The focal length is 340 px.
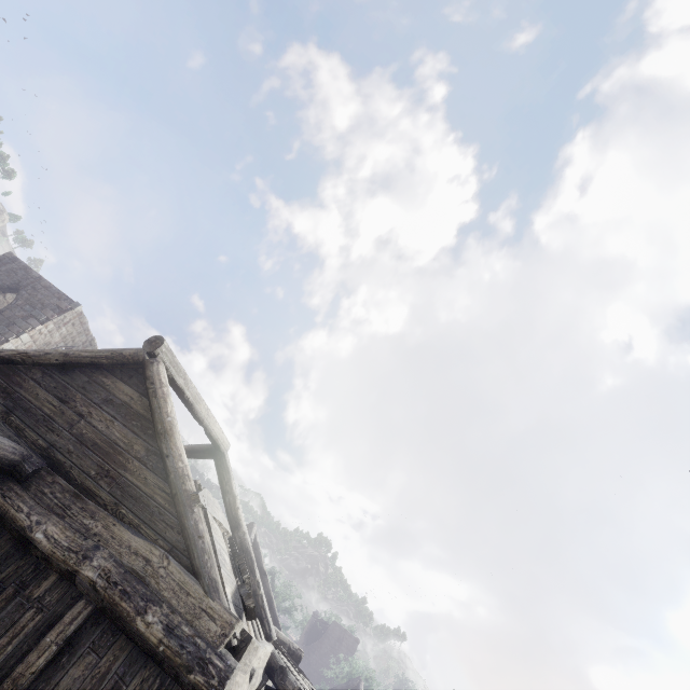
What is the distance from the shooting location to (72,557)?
479 centimetres

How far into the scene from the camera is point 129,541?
5129mm

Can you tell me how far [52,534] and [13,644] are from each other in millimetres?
1214

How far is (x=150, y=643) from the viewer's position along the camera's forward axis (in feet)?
14.2

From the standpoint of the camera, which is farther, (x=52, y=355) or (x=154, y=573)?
(x=52, y=355)

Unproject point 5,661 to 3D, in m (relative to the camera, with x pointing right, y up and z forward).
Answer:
(-4.02, -3.75, 4.09)

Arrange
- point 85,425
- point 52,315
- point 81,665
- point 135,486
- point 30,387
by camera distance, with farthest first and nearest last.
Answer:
point 52,315 > point 30,387 > point 85,425 > point 135,486 > point 81,665

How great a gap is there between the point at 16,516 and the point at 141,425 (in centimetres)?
199

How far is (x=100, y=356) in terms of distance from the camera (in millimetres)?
7043

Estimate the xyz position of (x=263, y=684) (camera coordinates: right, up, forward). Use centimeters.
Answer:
(-209, -869, 884)

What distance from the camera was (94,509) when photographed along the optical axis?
5.40 meters

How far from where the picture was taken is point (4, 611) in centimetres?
437

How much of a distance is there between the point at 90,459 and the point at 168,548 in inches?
85.8

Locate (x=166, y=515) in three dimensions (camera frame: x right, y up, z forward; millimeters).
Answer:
(-2836, -2716, 5484)

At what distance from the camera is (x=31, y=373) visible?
6926 mm

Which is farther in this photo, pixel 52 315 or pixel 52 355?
pixel 52 315

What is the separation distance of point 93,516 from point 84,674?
1922 mm

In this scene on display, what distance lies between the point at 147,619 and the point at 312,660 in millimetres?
51063

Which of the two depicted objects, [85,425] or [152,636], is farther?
[85,425]

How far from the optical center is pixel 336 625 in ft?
146

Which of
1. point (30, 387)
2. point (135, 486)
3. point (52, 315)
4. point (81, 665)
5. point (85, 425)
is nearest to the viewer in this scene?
point (81, 665)

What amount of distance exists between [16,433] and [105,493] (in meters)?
2.14

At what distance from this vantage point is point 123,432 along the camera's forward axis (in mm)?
6277
